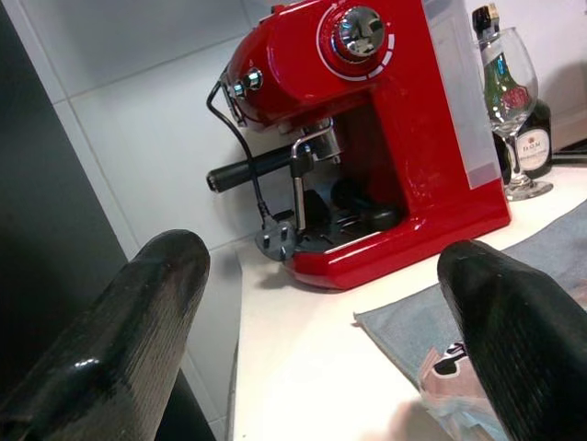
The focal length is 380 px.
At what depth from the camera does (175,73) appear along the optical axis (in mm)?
527

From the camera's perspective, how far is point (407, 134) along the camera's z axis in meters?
0.35

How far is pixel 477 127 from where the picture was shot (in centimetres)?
35.9

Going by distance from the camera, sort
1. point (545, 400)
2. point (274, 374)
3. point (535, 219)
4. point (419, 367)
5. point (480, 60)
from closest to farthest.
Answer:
point (545, 400) < point (419, 367) < point (274, 374) < point (535, 219) < point (480, 60)

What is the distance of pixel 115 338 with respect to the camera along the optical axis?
0.192 ft

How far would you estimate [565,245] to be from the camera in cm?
28.3

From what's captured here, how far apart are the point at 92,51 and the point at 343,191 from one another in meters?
0.40

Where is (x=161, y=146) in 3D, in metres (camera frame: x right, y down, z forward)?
(-0.193, -0.107, 0.541)

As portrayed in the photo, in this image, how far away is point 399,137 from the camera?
0.35m

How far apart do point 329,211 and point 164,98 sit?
28.6 centimetres

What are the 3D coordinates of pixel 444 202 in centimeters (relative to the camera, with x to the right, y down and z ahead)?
(14.9, -1.8, 36.4)

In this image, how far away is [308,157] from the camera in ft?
1.21

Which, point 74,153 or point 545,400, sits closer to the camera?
point 545,400

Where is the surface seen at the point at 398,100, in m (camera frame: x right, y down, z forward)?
(0.098, -0.111, 0.345)

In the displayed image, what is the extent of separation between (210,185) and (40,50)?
1.071 feet

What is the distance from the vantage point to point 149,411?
0.07 metres

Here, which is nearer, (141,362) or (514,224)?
(141,362)

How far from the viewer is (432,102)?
1.141ft

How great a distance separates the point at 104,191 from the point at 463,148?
47.9cm

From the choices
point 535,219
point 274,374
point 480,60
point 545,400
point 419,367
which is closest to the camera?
point 545,400

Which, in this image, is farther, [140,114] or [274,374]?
[140,114]

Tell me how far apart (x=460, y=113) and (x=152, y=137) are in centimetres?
40.9
